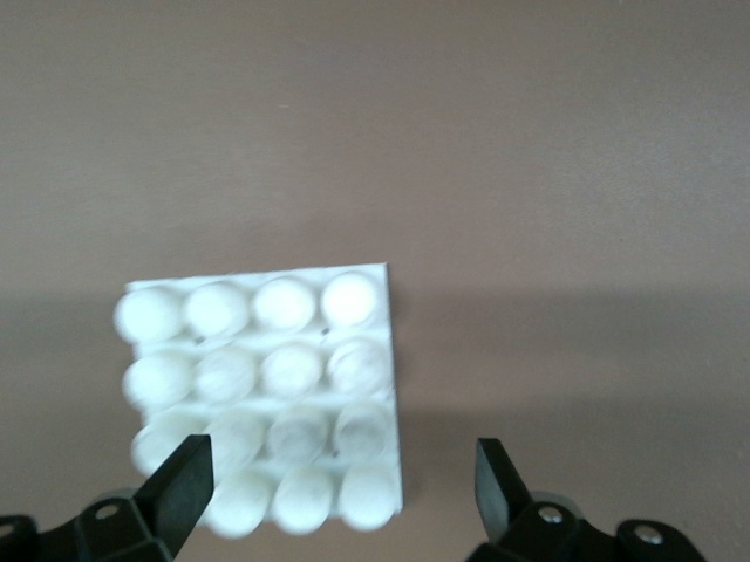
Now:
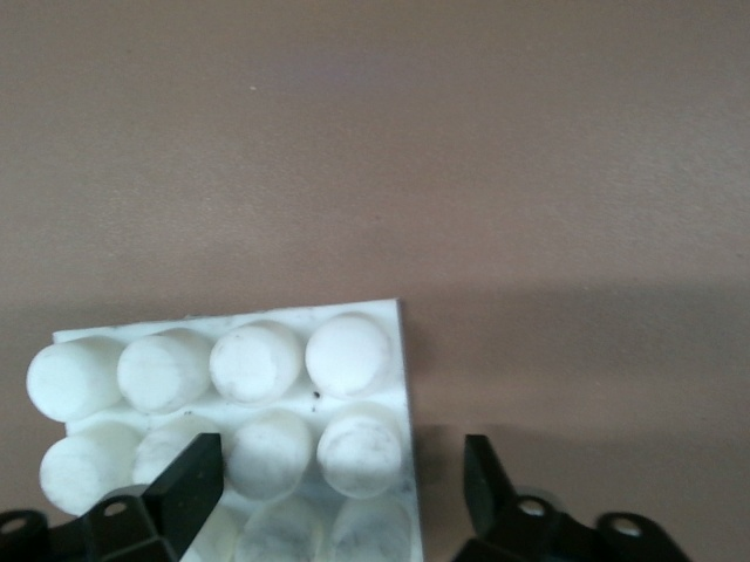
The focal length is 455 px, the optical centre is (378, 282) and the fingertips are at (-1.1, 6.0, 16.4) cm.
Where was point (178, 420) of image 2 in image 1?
[228, 345]
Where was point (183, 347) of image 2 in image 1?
[233, 292]
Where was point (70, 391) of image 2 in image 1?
[149, 323]
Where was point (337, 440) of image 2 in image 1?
[342, 358]
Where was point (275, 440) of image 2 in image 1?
[299, 359]
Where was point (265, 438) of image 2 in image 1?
[291, 357]
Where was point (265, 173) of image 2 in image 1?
[289, 169]
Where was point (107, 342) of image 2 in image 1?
[172, 289]
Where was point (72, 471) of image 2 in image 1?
[149, 379]
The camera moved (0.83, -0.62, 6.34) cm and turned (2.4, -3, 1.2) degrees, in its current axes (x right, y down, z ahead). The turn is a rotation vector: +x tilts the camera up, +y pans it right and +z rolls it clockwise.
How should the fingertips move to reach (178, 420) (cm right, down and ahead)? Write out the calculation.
In image 1: (228, 345)
Lens distortion: small
Without the rotation = (228, 345) rotated by (-2.4, 3, -1.2) degrees = (255, 366)
Parallax in x = 255 − 178 = 77 px
Pixels from centre = 255 − 378 = -123 px
Depth = (focal length × move right − pixels from centre × move ahead) ÷ parallax = (455 × 0.83 − (-123) × 6.34) ÷ 77 = (377.65 − (-779.82)) ÷ 77 = 1157.47 ÷ 77 = 15.0 cm
Right of the camera = (x − centre x) × depth ÷ focal length = (178 − 378) × 15.0 ÷ 455 = -6.6 cm
Down from the camera = (y − centre y) × depth ÷ focal length = (420 − 282) × 15.0 ÷ 455 = 4.5 cm
Offset = (right, down, depth) − fingertips = (-6.6, 4.5, 15.0) − (-1.1, 6.0, 16.4) = (-5.5, -1.5, -1.4) cm
Between the fingers? no
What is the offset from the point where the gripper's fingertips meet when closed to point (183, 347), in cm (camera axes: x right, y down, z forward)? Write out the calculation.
In image 1: (233, 292)
Lens distortion: small
Without the rotation = (233, 292) rotated by (-2.4, 3, -1.2) degrees = (259, 314)
Parallax in x = 259 − 183 = 76 px
Pixels from centre = 259 − 378 = -119 px
Depth = (focal length × move right − pixels from centre × move ahead) ÷ parallax = (455 × 0.83 − (-119) × 6.34) ÷ 76 = (377.65 − (-754.46)) ÷ 76 = 1132.11 ÷ 76 = 14.9 cm
Right of the camera = (x − centre x) × depth ÷ focal length = (183 − 378) × 14.9 ÷ 455 = -6.4 cm
Down from the camera = (y − centre y) × depth ÷ focal length = (347 − 282) × 14.9 ÷ 455 = 2.1 cm
Offset = (right, down, depth) − fingertips = (-6.4, 2.1, 14.9) − (-1.1, 6.0, 16.4) = (-5.3, -3.9, -1.5) cm
Between the fingers? no
